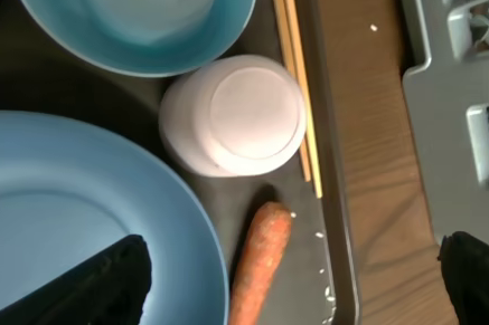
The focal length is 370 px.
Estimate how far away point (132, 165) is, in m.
0.22
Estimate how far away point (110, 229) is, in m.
0.22
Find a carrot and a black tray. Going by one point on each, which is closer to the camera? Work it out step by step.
Carrot: at (270, 231), depth ≈ 23.3 cm
Black tray: at (20, 74), depth ≈ 20.1 cm
Depths: 20.1 < 23.3
Closer to the camera: black tray
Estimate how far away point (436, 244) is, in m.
0.33
